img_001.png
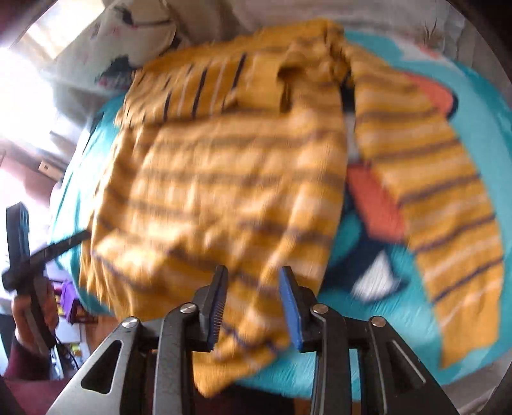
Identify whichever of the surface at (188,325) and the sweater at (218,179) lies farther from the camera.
The sweater at (218,179).
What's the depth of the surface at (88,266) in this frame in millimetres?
211 millimeters.
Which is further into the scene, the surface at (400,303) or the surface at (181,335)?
The surface at (400,303).
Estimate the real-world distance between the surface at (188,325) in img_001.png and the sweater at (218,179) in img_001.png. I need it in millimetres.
132 millimeters.
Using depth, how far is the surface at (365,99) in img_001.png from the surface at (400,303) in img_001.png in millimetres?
169 millimeters.
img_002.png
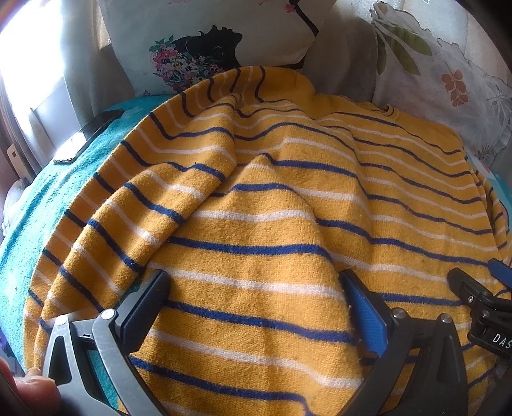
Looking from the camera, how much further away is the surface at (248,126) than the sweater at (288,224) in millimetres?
83 millimeters.
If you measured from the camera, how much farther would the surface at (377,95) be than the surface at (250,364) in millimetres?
186 millimeters.
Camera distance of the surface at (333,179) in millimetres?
129 millimeters.
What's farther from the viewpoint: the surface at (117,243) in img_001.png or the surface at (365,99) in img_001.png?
The surface at (117,243) in img_001.png.
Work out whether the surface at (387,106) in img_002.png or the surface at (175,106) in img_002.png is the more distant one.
The surface at (387,106) in img_002.png.
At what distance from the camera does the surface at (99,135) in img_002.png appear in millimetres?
235 millimeters.
